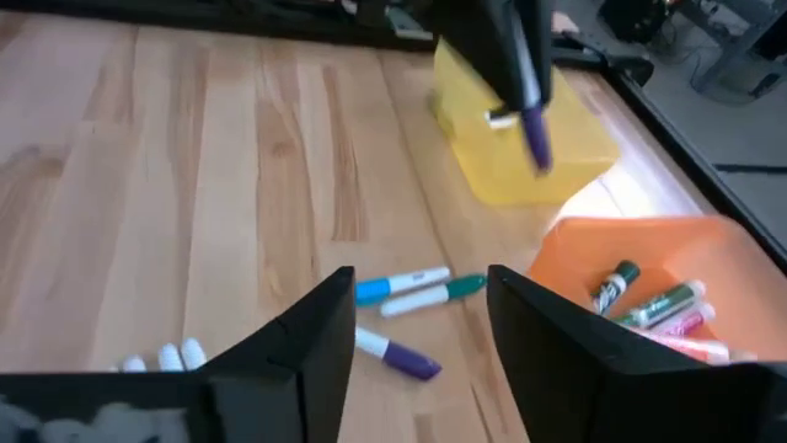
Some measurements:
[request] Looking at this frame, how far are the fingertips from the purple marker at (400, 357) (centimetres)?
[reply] 15.8 cm
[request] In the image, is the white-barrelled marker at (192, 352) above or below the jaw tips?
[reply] below
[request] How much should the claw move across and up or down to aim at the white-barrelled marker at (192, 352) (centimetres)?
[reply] 12.5 cm to the left / 9.7 cm down
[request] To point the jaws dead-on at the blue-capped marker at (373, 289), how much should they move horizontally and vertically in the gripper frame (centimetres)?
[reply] 2.3 cm to the left / 8.6 cm down
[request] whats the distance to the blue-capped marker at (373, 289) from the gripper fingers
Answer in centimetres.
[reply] 17.0 cm
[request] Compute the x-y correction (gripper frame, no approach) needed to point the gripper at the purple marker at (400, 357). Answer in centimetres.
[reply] 0.4 cm to the left / 11.4 cm down
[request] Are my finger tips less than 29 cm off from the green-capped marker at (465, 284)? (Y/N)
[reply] Y
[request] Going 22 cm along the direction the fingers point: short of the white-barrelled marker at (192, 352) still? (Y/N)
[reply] N
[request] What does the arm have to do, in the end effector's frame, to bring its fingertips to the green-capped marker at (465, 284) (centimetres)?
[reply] 4.5 cm to the right / 9.4 cm down / 16.5 cm forward
